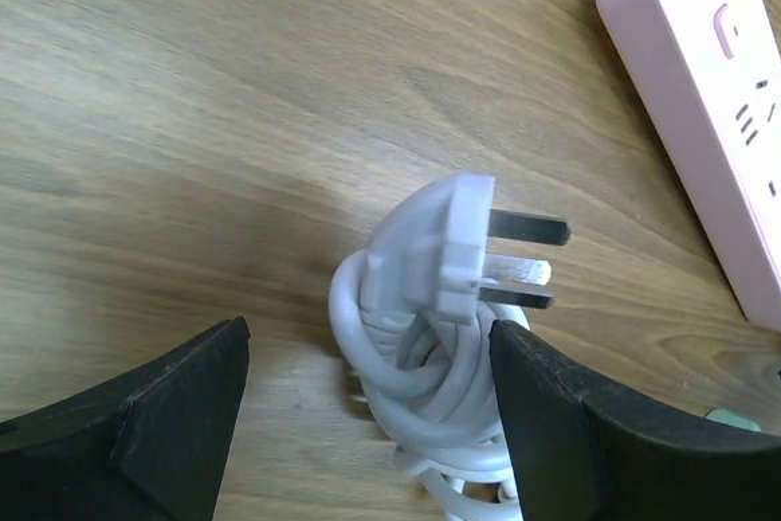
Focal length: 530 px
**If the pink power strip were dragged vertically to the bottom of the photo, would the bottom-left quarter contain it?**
No.

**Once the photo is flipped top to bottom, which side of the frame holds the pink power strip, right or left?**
Right.

